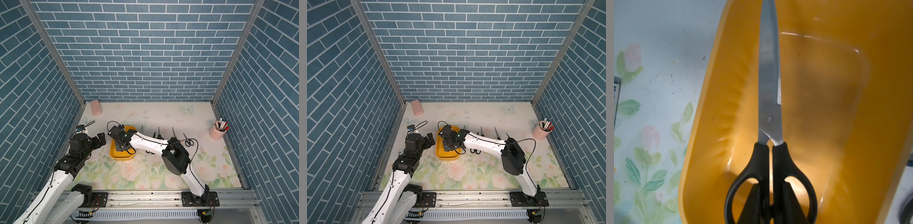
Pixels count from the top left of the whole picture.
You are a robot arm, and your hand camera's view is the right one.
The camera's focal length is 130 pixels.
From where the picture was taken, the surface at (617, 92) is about 23 cm away.
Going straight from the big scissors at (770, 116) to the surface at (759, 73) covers 3 cm.
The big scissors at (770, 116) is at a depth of 9 cm.
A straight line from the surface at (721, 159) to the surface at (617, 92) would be 22 cm long.
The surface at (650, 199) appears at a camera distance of 21 cm.
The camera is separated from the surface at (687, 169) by 12 cm.
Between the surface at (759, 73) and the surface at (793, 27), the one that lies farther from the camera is the surface at (793, 27).
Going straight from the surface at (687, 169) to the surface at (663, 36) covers 21 cm.
